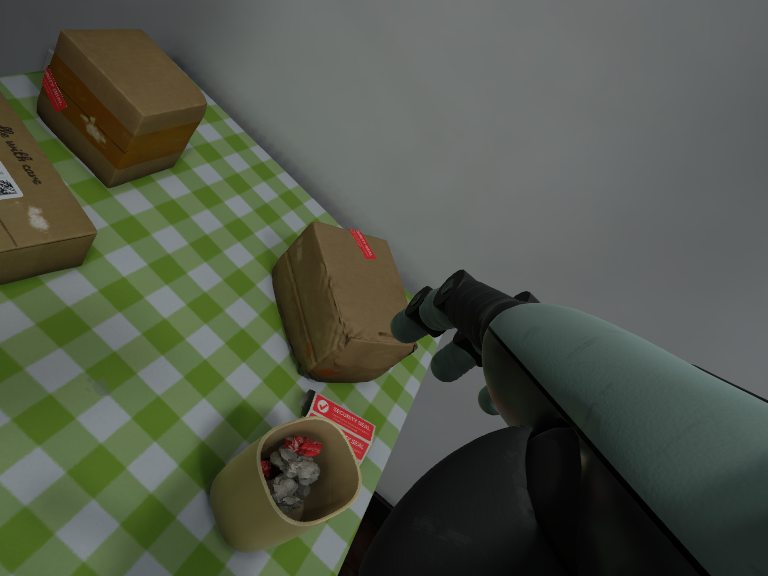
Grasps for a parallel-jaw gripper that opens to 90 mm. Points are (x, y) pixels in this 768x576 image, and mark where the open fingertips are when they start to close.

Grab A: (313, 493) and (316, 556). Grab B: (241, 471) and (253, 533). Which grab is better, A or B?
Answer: A

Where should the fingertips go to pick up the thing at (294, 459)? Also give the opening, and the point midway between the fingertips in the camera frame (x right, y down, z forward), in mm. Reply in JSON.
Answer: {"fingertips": [[257, 435], [301, 540]], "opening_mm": 90, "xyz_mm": [-86, 161, 425]}

